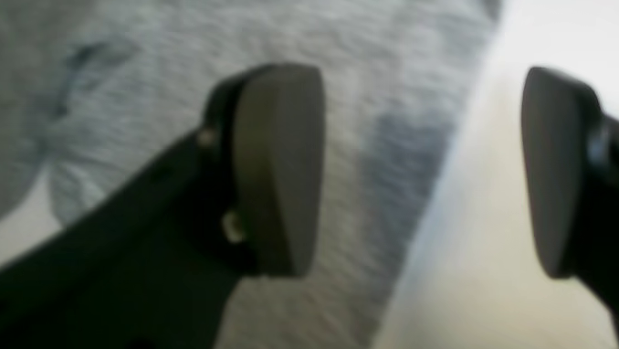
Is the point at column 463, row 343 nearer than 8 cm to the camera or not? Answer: Nope
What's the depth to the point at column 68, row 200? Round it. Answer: 26 cm
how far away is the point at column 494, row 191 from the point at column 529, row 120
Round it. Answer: 4 cm
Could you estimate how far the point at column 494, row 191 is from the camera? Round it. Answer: 13 cm
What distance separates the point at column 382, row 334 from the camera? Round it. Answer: 16 cm
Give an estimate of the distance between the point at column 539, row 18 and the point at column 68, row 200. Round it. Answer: 23 cm
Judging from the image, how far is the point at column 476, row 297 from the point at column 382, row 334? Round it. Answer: 3 cm
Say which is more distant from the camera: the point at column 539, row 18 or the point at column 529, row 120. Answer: The point at column 539, row 18
